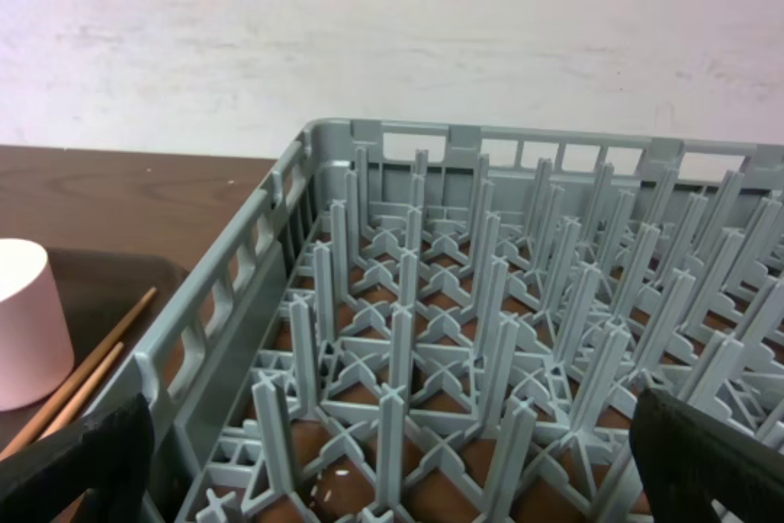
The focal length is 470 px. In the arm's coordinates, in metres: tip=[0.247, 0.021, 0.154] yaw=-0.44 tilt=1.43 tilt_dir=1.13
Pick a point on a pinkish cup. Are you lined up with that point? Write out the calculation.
Pinkish cup: pixel (0, 339)
Going straight down, the gripper lands: below the image
Offset right in the image ≈ -0.210 m
Offset up in the image ≈ 0.125 m
Image right, in the arm's axes = (cos(yaw), sin(yaw)) = (cos(-0.44), sin(-0.44)) = (0.905, -0.426)
Image up, in the arm's axes = (-sin(yaw), cos(yaw)) = (0.426, 0.905)
Move = offset right × image right + offset up × image up = -0.210 × (0.905, -0.426) + 0.125 × (0.426, 0.905) = (-0.137, 0.203) m
New position = tip + move = (0.247, 0.021) + (-0.137, 0.203) = (0.110, 0.224) m
Distance to move = √((-0.137)² + 0.203²) = 0.245 m
Lined up (within 0.02 m)? 0.245 ≥ 0.02, so no
